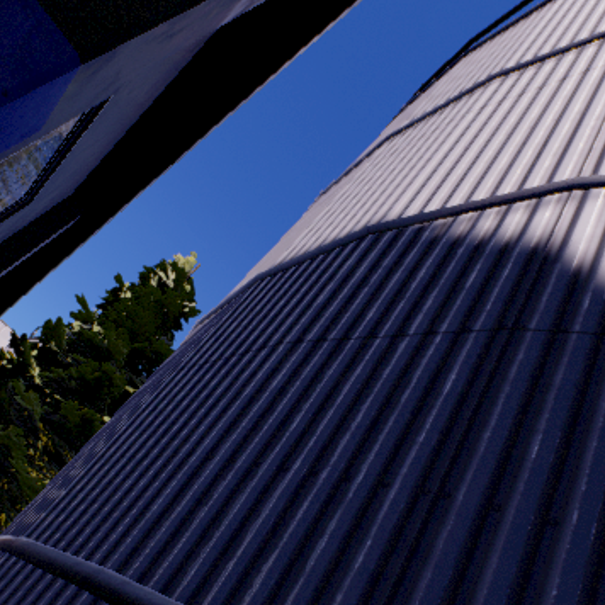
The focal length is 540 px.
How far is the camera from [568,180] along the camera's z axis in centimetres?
340

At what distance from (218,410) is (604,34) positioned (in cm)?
519

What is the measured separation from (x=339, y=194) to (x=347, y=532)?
495 centimetres

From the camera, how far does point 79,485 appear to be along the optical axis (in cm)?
370

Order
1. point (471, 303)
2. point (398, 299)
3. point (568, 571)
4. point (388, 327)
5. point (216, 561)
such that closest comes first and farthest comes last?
point (568, 571) → point (216, 561) → point (471, 303) → point (388, 327) → point (398, 299)

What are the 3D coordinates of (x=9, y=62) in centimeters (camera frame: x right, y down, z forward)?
(-170, -136, 339)

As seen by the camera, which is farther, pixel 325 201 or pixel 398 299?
pixel 325 201

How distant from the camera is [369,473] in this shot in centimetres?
218

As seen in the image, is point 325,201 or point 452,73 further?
point 452,73

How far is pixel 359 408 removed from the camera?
2.57 m

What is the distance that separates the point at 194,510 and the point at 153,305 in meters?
15.7

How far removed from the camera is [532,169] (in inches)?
153

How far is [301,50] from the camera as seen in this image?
8584 mm

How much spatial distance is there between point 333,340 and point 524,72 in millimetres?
4281

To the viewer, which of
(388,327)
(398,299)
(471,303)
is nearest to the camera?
(471,303)

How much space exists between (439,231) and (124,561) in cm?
280

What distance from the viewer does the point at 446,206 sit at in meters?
4.09

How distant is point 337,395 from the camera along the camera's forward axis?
2.76 meters

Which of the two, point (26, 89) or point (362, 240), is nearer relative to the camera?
point (26, 89)

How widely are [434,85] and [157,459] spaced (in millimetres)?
8076

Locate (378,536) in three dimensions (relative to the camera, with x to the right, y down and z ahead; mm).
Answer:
(277, 859, 1887)

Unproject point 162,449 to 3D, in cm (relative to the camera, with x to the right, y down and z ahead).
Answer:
(-87, 93, 329)

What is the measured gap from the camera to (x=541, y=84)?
537 centimetres
